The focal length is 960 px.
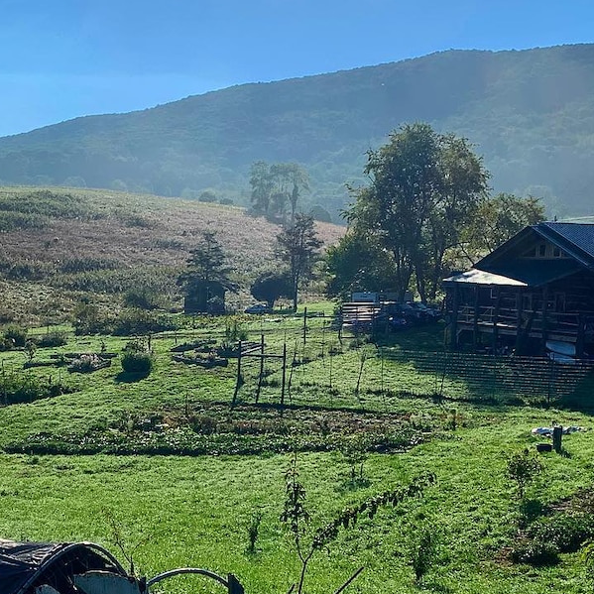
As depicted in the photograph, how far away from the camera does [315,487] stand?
88.3 feet

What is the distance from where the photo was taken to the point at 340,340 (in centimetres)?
5155

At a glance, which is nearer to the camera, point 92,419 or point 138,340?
point 92,419

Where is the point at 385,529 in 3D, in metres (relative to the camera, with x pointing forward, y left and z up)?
(22.76, -2.11, -5.54)

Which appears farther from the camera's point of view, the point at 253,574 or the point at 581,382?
the point at 581,382

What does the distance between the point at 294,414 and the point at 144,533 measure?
15120mm

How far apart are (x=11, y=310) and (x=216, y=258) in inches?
661

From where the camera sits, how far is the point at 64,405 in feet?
132

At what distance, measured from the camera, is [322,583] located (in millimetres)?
18775

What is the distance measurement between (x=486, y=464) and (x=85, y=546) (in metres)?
18.2

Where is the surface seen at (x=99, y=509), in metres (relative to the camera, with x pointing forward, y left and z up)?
(25.17, 5.28, -5.67)

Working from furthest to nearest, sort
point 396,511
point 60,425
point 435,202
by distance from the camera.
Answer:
point 435,202 → point 60,425 → point 396,511

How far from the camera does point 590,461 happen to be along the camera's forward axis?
26.4 metres

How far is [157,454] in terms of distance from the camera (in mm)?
33249

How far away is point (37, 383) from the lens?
4383 cm

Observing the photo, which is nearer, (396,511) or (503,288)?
(396,511)

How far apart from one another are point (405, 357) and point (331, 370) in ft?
14.1

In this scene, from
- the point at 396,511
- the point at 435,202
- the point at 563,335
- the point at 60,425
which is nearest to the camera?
the point at 396,511

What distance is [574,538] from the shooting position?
825 inches

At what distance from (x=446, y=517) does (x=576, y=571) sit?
4102mm

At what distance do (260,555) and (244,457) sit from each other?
11.2 m

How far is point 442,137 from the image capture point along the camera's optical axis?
71.5 m

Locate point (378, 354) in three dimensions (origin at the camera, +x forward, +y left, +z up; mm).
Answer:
(47569, -3962, -2856)
